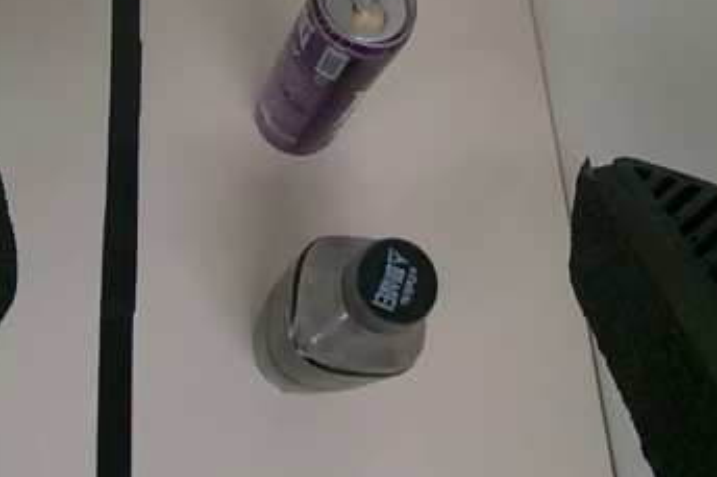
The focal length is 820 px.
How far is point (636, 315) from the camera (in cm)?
9.2
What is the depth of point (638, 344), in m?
0.09
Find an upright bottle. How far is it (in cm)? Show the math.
Location: (334, 332)
Edges: (344, 236), (344, 388)
Size in the image = 388 - 236 = 152 px
True size ~ 7.5 cm
Depth = focal length * true size / size in the image = 820 * 7.5 / 152 = 40.5 cm
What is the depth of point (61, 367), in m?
0.45
